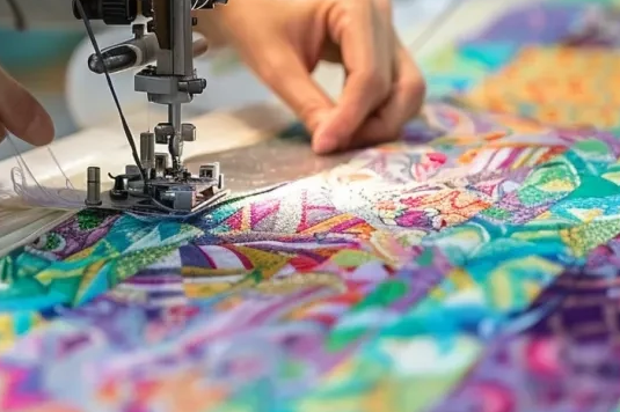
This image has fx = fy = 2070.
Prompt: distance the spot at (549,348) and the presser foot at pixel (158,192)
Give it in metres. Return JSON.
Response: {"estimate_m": 0.180}

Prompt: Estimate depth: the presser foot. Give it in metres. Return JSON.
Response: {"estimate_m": 0.755}

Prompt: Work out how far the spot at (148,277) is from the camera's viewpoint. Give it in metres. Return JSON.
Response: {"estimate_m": 0.684}

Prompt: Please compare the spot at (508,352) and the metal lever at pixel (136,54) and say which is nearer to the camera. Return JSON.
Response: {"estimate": "spot at (508,352)"}

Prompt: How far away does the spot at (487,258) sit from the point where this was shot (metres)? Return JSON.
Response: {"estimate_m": 0.685}

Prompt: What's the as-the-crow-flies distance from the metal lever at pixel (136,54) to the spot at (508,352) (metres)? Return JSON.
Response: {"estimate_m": 0.192}

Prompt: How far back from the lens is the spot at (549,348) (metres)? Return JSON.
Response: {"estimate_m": 0.620}

